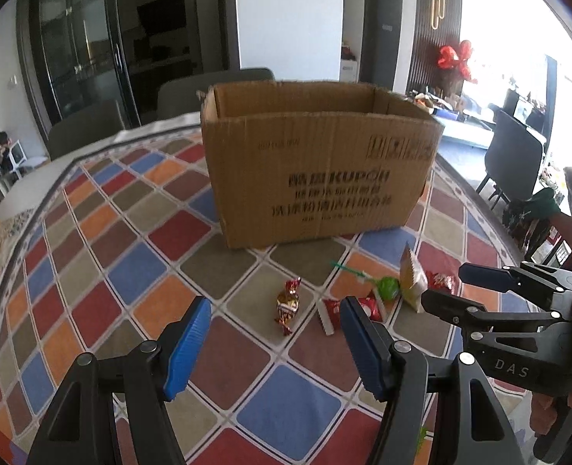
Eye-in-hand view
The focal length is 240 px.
Prompt: What is the depth value of the surface at (74, 247)?
Response: around 263 mm

Prompt: Camera-wise, the surface at (171, 211) or the surface at (253, 392), which is closer?
Response: the surface at (253, 392)

Prompt: Let me know whether the surface at (298, 122) is farther from the camera than 100 mm. (Y/N)
Response: Y

Prompt: Which is farther out, the surface at (293, 439) or the surface at (194, 110)?
Response: the surface at (194, 110)

Prompt: Tell me how far into the scene the surface at (241, 171) sits, measured from the camera.
Response: around 187 mm

Prompt: Estimate the true distance between the surface at (171, 211) and the surface at (194, 110).
Response: around 460 mm

Prompt: Distance between the surface at (74, 247) and the surface at (293, 439) please
Response: around 389 mm

